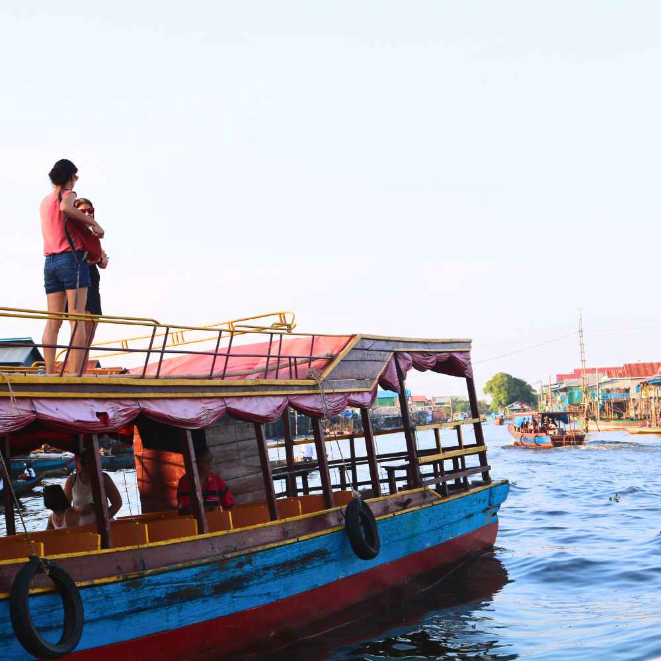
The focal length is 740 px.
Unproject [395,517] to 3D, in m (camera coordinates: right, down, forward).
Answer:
(0.89, 2.56, 10.17)

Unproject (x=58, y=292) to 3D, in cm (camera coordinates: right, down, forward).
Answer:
(-283, -40, 775)

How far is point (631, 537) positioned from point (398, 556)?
23.7ft

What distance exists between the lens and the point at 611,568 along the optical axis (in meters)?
12.3

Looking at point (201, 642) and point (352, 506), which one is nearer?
point (201, 642)

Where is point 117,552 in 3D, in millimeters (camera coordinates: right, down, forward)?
(-1920, 2010, 6723)

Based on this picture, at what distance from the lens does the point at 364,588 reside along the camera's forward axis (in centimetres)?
953

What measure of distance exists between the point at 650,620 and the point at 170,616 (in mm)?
5919

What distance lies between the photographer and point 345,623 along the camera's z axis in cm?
916

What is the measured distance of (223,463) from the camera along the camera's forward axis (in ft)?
33.7

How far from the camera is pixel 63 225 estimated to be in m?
7.55

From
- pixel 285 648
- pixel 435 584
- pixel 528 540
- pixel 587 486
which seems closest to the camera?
pixel 285 648

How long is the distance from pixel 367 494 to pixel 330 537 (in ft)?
6.24

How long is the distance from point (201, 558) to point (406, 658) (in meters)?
2.72

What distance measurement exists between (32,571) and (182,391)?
2.39 metres

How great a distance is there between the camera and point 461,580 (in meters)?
11.6

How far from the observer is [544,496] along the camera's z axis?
23594mm

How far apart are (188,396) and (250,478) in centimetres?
316

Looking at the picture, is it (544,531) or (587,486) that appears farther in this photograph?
(587,486)

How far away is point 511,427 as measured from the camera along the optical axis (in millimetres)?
58438

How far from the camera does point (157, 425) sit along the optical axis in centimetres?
984

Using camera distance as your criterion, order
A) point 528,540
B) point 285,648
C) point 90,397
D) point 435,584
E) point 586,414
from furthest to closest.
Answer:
point 586,414
point 528,540
point 435,584
point 285,648
point 90,397

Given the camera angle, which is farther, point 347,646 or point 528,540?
point 528,540
